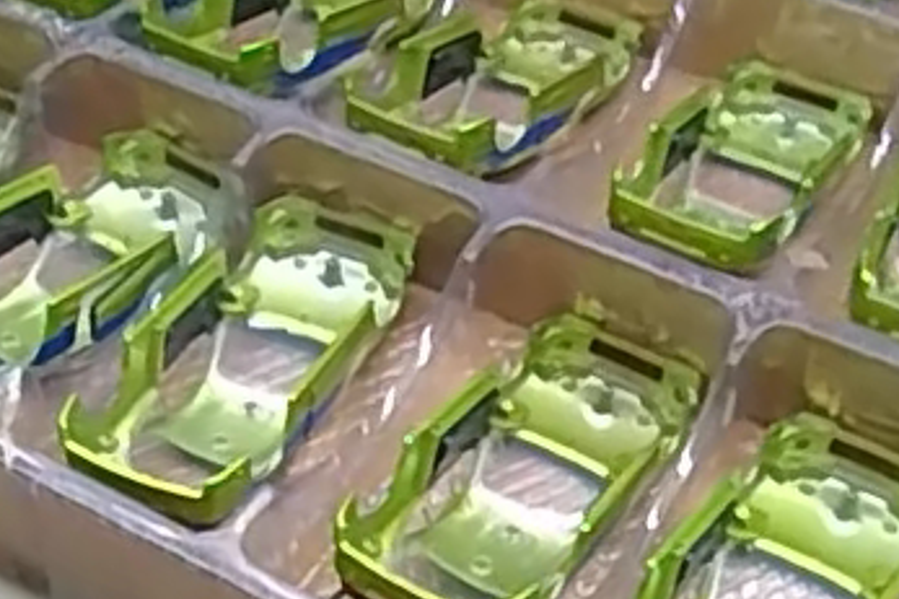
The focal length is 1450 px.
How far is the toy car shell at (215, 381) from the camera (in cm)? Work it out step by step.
Endpoints: (365, 216), (123, 490)
Real span ≈ 10.5 cm
Span in pixels = √((365 - 123)² + (490 - 216)²) = 366 px
Depth = focal length · real span / span in pixels = 1450 · 10.5 / 366 = 41.6 cm
